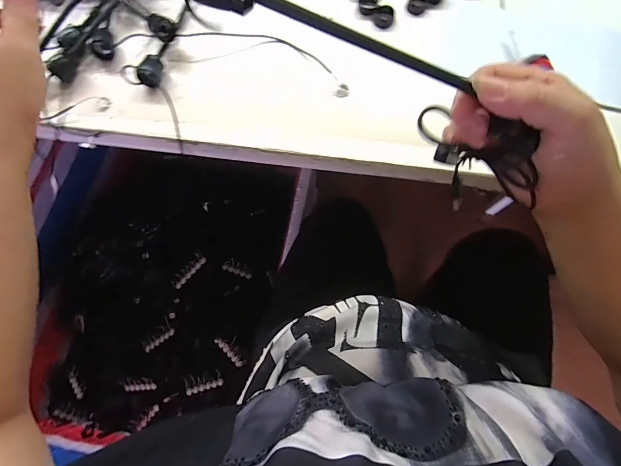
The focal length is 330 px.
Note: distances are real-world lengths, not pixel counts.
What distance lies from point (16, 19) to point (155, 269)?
0.626 m

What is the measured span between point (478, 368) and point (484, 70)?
291 mm

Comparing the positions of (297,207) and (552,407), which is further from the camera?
(297,207)

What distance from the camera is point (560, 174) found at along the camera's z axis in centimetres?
19.8

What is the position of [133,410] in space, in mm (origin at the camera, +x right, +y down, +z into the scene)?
(-428, 426, 838)

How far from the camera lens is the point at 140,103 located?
39.8 cm

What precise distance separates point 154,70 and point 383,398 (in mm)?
418

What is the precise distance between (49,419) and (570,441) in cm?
105.6

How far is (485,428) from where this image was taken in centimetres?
22.9

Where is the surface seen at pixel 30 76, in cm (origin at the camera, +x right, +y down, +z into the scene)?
(-19.5, -11.0, 22.7)

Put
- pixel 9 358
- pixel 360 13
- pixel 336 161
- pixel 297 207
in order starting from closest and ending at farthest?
pixel 9 358 → pixel 336 161 → pixel 360 13 → pixel 297 207

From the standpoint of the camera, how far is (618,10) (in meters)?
0.396

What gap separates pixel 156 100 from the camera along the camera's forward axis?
1.304 feet

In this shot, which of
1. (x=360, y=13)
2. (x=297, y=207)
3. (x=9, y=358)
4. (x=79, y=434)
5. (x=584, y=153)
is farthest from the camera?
(x=79, y=434)

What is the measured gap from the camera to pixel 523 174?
0.726ft

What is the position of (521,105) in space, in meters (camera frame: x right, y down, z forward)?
(0.118, -0.072, 0.183)

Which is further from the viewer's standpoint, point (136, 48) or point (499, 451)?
point (136, 48)

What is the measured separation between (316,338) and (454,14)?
0.434 meters

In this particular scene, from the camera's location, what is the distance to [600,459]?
215mm

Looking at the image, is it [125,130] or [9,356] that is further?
[125,130]

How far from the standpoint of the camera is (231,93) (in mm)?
402

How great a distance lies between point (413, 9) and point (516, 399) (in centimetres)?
44.2

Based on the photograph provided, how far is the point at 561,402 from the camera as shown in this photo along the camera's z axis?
25.4 centimetres
